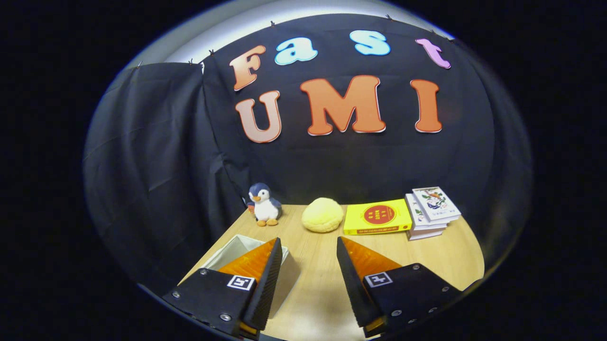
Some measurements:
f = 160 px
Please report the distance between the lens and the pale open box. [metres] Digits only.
0.395

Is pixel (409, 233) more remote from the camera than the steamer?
steamer not visible

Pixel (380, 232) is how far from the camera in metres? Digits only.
0.521

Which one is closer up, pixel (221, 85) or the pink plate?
can't see any pink plate

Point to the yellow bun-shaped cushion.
(322, 214)

